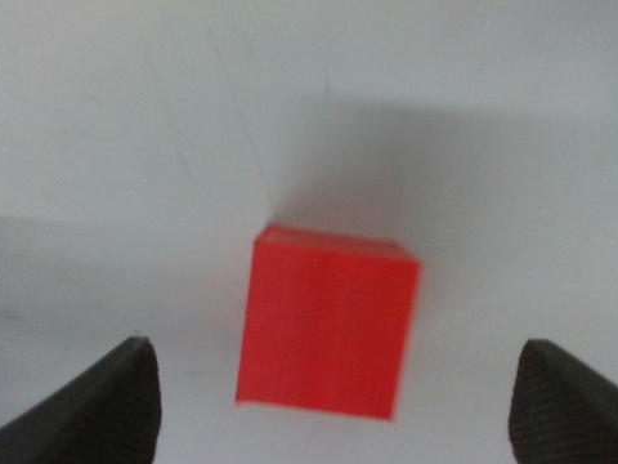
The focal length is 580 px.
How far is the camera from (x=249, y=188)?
0.719ft

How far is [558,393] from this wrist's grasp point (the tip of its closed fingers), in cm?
4.2

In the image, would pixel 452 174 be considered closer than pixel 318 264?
No

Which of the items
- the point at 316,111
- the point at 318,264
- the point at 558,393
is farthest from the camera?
the point at 316,111

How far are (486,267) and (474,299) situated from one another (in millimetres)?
13

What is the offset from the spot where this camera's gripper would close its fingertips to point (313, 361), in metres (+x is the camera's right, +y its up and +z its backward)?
(-0.004, -0.007, -0.055)

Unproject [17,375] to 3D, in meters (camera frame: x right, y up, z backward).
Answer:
(-0.117, -0.057, -0.233)

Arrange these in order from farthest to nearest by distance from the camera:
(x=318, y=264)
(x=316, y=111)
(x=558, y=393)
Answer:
1. (x=316, y=111)
2. (x=318, y=264)
3. (x=558, y=393)

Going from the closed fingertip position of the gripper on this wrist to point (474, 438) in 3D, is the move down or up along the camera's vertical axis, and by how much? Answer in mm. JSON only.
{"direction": "down", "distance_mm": 52}

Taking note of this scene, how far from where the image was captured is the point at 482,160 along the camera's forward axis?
218mm

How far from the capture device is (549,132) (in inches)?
8.53

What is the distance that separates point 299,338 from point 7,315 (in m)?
0.129

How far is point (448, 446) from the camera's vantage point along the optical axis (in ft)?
0.776

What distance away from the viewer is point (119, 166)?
0.216 m

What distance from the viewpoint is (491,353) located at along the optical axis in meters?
0.230

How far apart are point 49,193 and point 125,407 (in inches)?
5.68

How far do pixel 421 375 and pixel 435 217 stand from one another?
0.208ft

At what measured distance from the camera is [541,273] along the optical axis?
0.225 m

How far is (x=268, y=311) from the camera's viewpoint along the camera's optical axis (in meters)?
0.171

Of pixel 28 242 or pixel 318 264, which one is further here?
pixel 28 242

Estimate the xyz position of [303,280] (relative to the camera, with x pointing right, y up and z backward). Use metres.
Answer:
(-0.002, -0.014, -0.170)

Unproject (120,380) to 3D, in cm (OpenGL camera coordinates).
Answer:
(-3.2, -2.5, -9.7)

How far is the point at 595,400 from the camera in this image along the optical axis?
9.2 centimetres

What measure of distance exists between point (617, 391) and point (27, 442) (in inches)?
3.52

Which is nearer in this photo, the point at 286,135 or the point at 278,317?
the point at 278,317

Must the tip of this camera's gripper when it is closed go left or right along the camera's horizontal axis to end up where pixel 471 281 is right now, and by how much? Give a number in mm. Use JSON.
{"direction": "right", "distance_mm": 58}

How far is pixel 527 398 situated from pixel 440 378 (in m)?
0.123
